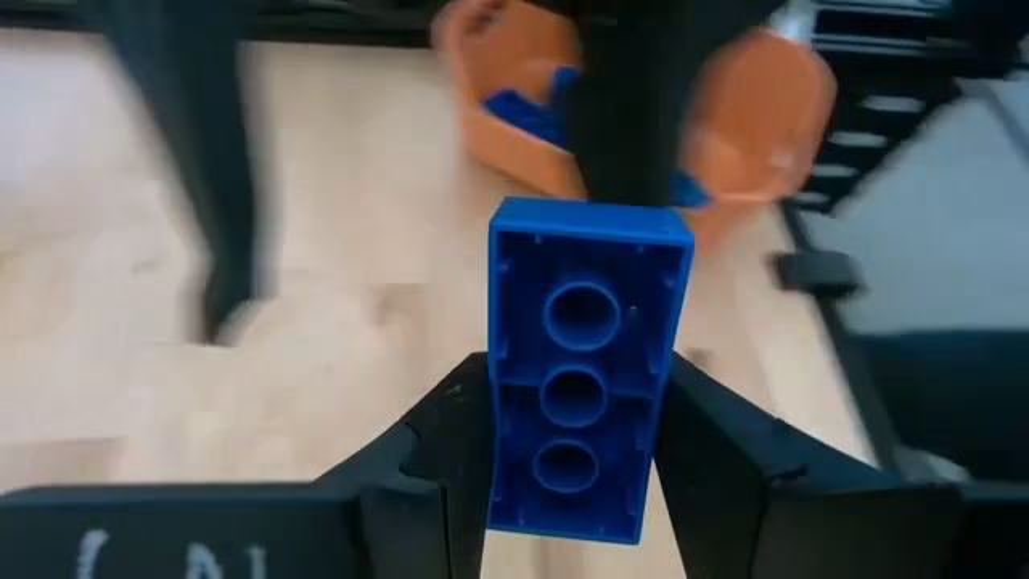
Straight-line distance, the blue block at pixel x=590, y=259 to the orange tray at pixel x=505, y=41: 12.3 inches.
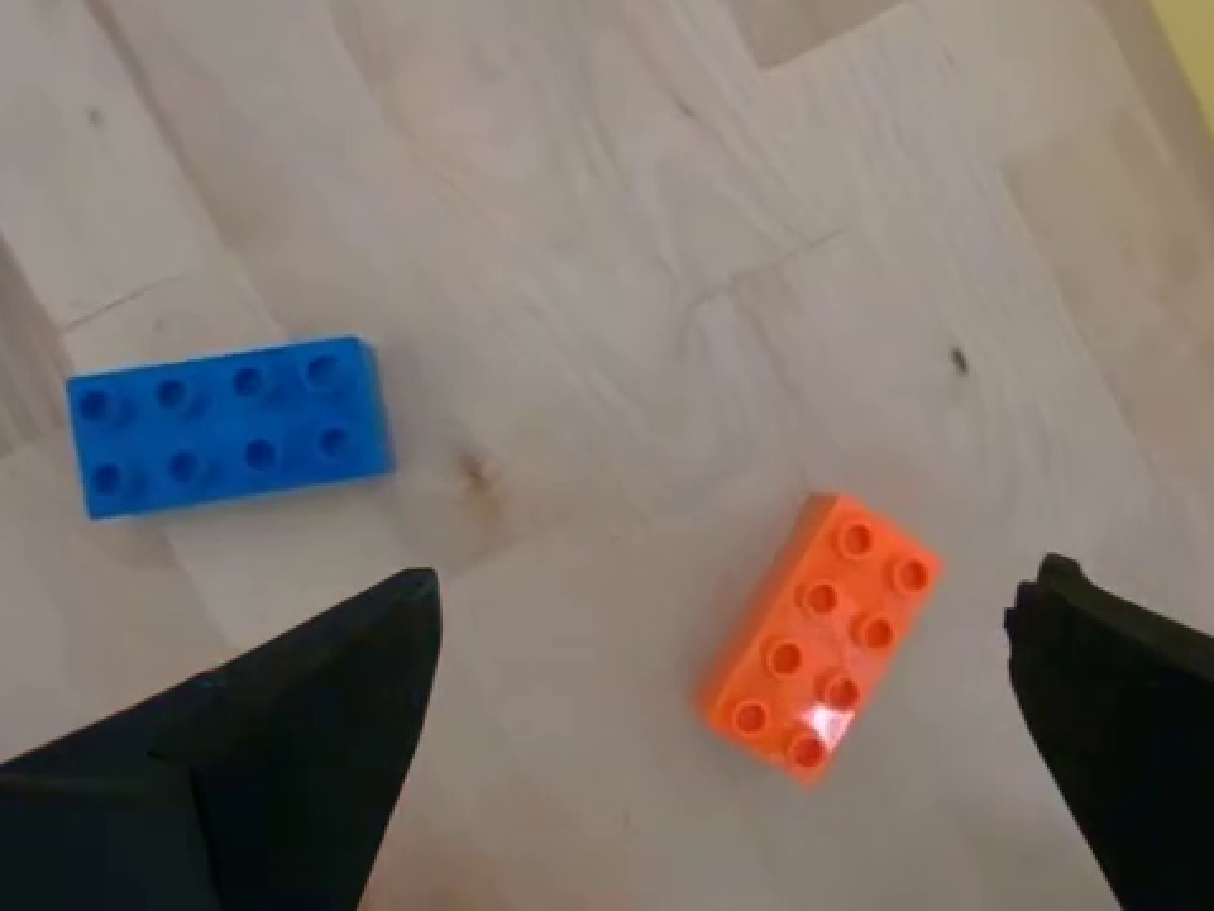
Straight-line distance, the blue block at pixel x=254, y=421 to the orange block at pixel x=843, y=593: 5.4 inches.
